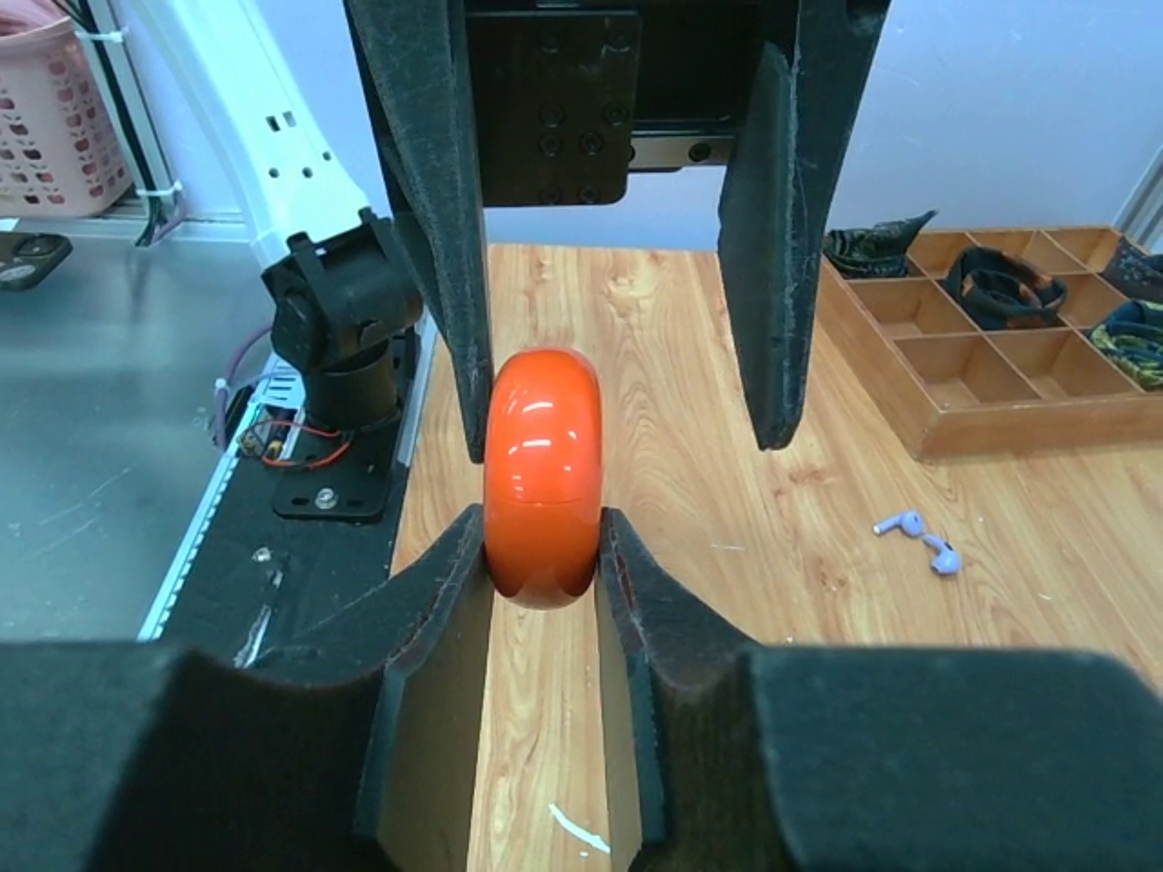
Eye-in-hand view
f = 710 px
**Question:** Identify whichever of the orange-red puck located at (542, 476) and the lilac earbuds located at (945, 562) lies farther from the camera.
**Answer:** The lilac earbuds.

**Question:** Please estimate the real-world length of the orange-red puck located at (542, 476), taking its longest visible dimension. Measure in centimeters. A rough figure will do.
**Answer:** 5 centimetres.

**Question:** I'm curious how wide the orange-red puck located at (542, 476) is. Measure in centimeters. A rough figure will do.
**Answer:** 2 centimetres.

